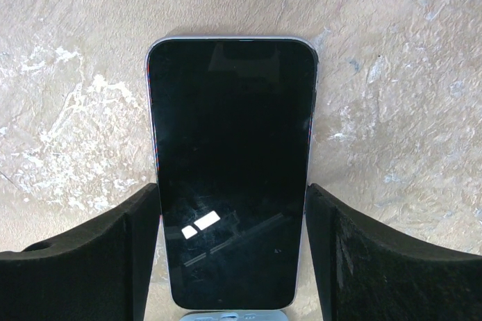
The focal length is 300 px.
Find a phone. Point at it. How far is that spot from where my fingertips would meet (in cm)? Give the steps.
Where the fingertips would meet: pixel (233, 190), depth ≈ 15.0 cm
Phone: pixel (232, 84), depth ≈ 12.6 cm
Forward = object depth - fingertip depth = 12.6 - 15.0 = -2.4 cm
Right of the fingertips ≈ 0.0 cm
Down from the fingertips ≈ -4.6 cm
Straight-line distance = √(forward² + right² + down²) = √((-2.4)² + 0.0² + (-4.6)²) = 5.2 cm
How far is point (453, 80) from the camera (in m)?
0.129
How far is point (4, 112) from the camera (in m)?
0.143
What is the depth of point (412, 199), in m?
0.156
